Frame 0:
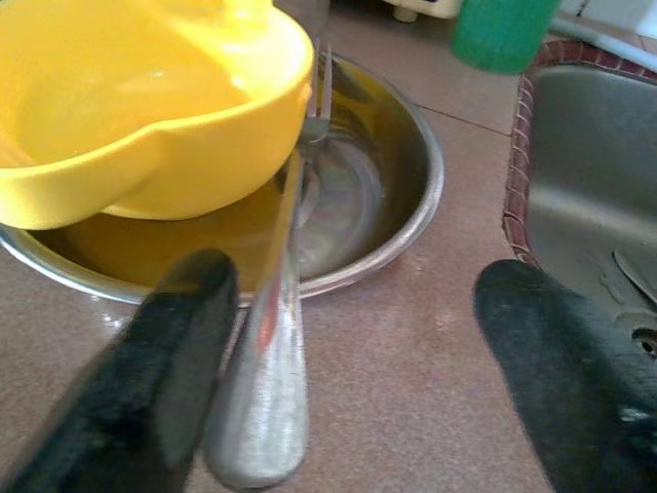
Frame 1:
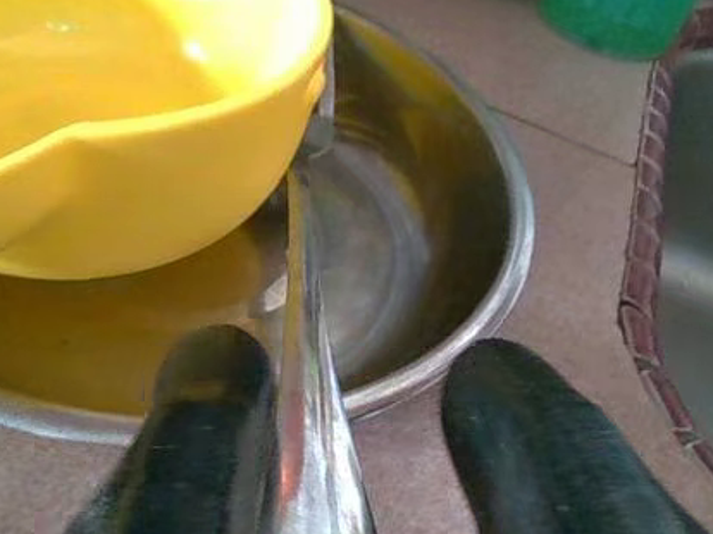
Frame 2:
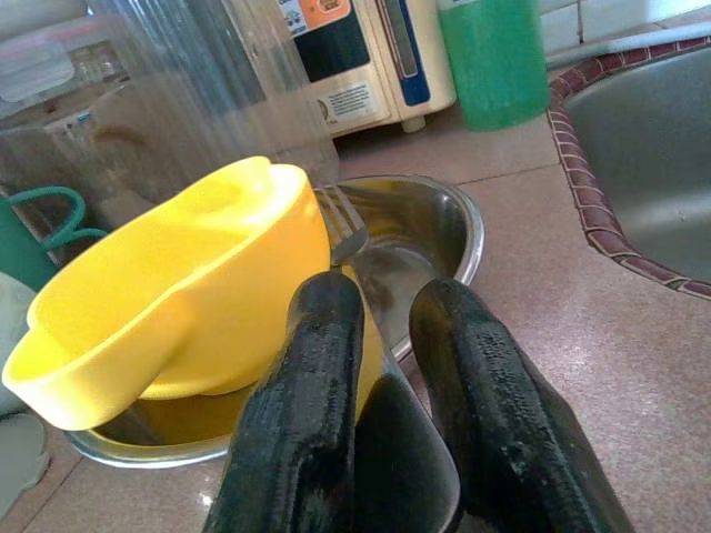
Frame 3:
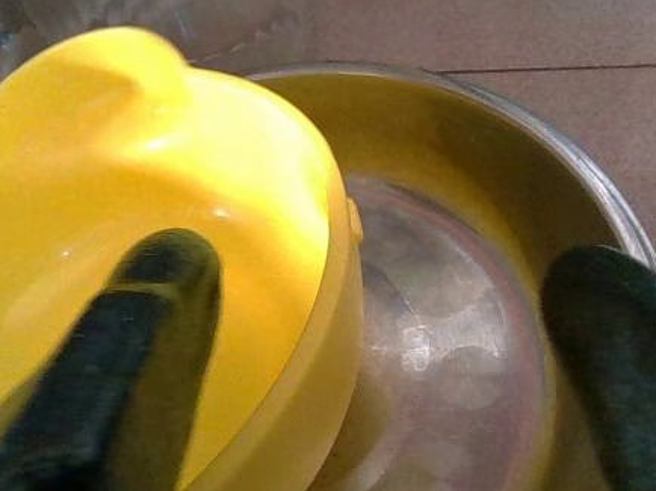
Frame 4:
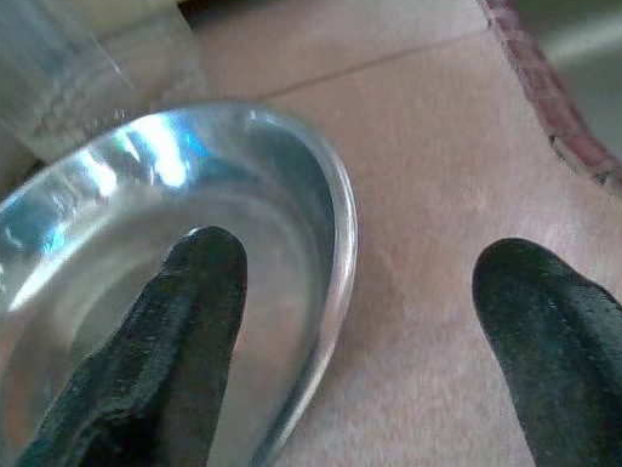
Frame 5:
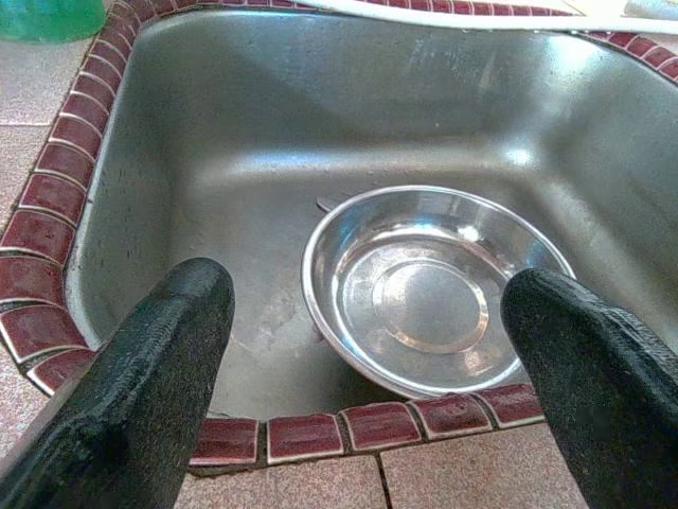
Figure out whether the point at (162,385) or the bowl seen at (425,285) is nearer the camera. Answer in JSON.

{"estimate": "point at (162,385)"}

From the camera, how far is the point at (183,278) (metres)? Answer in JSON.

{"estimate_m": 0.087}

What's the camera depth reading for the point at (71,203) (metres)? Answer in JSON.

{"estimate_m": 0.156}

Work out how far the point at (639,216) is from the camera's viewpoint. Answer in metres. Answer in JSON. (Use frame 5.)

{"estimate_m": 0.363}

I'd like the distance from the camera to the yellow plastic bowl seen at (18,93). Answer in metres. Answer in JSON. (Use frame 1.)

{"estimate_m": 0.169}

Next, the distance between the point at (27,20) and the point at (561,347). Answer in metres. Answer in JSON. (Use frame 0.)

{"estimate_m": 0.185}

